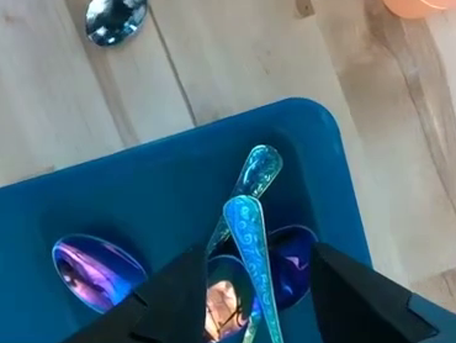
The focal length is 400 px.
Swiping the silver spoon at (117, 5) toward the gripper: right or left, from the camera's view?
right
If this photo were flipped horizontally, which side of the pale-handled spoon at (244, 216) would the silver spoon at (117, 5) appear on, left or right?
right
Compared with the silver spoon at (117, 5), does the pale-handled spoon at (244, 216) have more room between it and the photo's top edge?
yes
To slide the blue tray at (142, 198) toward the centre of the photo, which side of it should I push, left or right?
left
